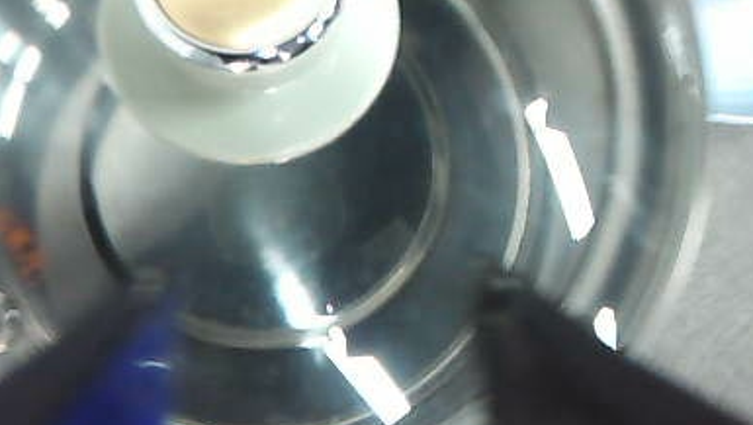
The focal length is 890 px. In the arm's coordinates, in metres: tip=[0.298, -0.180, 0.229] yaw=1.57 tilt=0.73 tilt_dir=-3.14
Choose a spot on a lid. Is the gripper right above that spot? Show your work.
Lid: at (487, 169)
Where the gripper would land: (330, 389)
Error right in the picture ≈ 0.052 m
Error up in the picture ≈ 0.063 m
Picture right, in the arm's axes = (cos(yaw), sin(yaw)) = (cos(1.57), sin(1.57)) = (0.001, 1.000)
Picture up, in the arm's axes = (-sin(yaw), cos(yaw)) = (-1.000, 0.001)
Move = error right × picture right + error up × picture up = 0.052 × (0.001, 1.000) + 0.063 × (-1.000, 0.001) = (-0.063, 0.052) m
Goal = tip + move = (0.298, -0.180) + (-0.063, 0.052) = (0.235, -0.128) m
Length of the move = √((-0.063)² + 0.052²) = 0.082 m
Lined up (within 0.02 m)? 0.082 ≥ 0.02, so no
